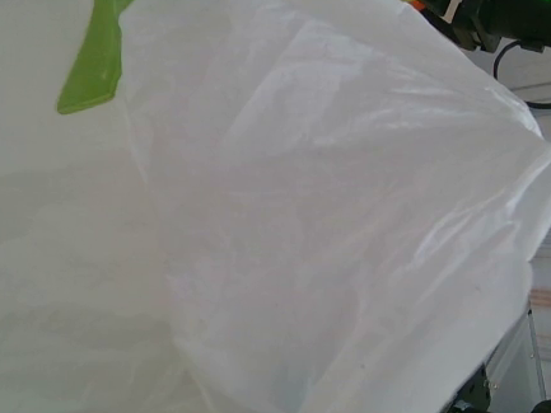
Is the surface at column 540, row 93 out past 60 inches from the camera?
No
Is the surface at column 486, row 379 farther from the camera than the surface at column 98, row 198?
Yes
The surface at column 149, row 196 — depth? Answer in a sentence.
The camera is 11.5 inches from the surface at column 149, row 196.
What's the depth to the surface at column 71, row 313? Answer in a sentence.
That's 10.3 inches.
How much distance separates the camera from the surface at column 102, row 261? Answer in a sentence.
I'd estimate 10.8 inches.
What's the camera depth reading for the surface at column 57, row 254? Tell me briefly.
Roughly 10.1 inches.
